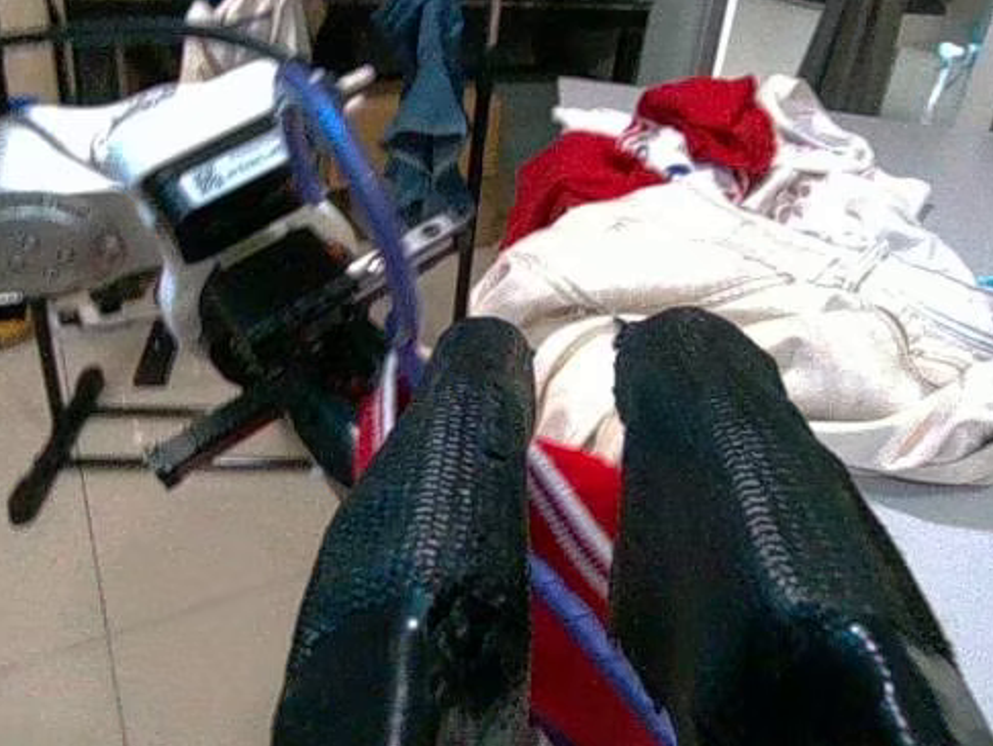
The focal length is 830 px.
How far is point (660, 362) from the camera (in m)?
0.08
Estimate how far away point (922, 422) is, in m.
0.41
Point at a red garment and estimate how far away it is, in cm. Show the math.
Location: (716, 113)
Opposite edges: (646, 94), (772, 134)
Span in pixels = sqrt((772 - 646)^2 + (134 - 94)^2) = 132 px
Real span ≈ 13.7 cm
Depth = focal length * real span / span in pixels = 830 * 13.7 / 132 = 86.1 cm
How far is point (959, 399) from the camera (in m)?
0.41
